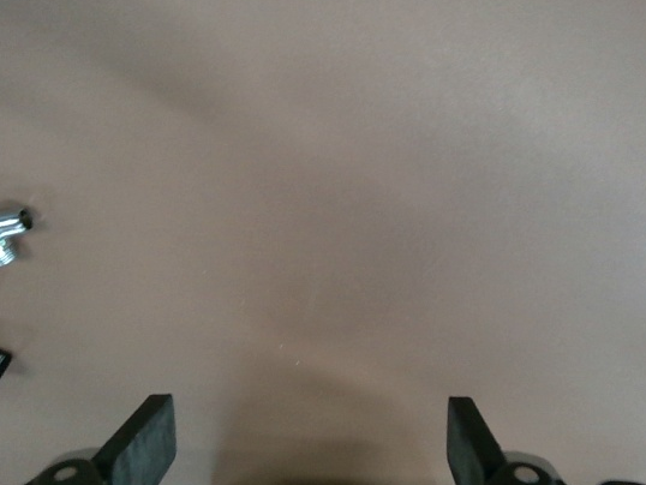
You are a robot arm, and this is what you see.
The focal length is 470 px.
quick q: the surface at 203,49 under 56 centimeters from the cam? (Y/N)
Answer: Y.
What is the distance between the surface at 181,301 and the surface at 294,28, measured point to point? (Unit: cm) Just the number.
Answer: 22.9
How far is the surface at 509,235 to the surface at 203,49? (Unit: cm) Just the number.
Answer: 27.2
